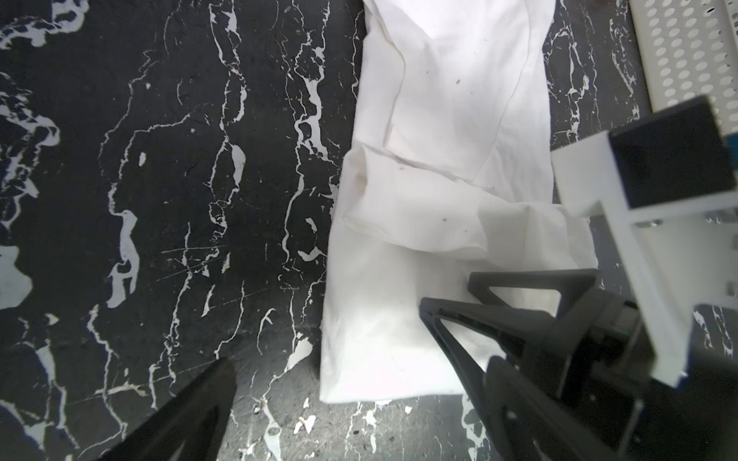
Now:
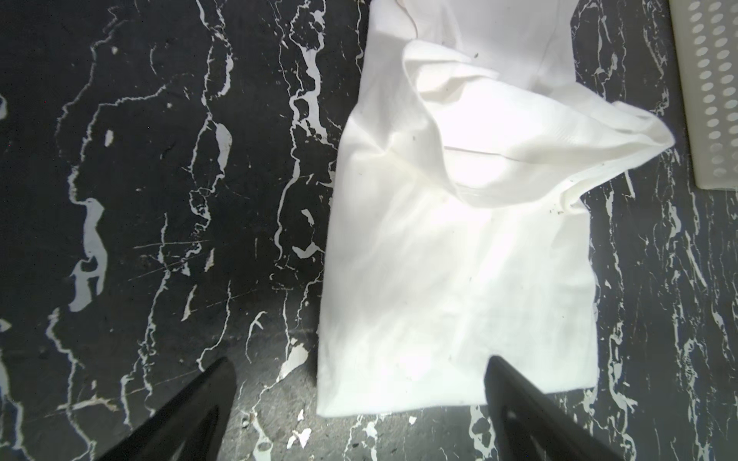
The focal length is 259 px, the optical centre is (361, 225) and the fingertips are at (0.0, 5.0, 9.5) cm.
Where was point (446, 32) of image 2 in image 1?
[430, 63]
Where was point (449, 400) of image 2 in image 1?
[441, 389]
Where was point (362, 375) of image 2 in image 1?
[361, 365]
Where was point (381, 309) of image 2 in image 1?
[378, 307]
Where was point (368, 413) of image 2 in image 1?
[367, 401]
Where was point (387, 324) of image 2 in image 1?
[383, 320]
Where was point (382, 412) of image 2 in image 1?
[380, 401]
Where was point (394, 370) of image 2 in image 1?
[390, 362]
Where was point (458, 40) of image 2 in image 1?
[441, 70]
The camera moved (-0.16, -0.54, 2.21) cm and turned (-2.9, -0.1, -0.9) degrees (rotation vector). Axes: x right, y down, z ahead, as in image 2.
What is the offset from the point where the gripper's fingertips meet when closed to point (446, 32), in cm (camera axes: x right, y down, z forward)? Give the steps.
Match in image 1: (430, 63)
Lens distortion: small, but non-square pixels can throw off triangulation
Depth ≈ 19.5 cm
Right of the camera ≈ 6.5 cm
Down from the camera ≈ -13.7 cm
From the fingertips = (right, down, depth) − fingertips = (6.5, -13.7, 19.5) − (0.0, 5.0, 9.5) = (6.5, -18.7, 10.0) cm
Between the fingers? no
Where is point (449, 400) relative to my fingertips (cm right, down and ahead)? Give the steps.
Match in image 1: (441, 389)
Lens distortion: small
With the camera's turn undone = (441, 389) rotated by (2.9, 0.1, 0.9) degrees = (437, 372)
Parallax in y = 372 − 400 = -28 px
Pixels from centre = 372 − 225 = 147 px
Depth = (focal length × move down − pixels from centre × move ahead) / parallax = (259 × (-0.54) − 147 × 2.21) / (-28) = (-139.86 − 324.87) / (-28) = -464.73 / (-28) = 16.6 cm
Right of the camera ≈ 5.7 cm
Down from the camera ≈ 10.6 cm
From the fingertips = (right, down, depth) − fingertips = (5.7, 10.6, 16.6) − (0.0, 5.0, 9.5) = (5.7, 5.6, 7.1) cm
Between the fingers? no
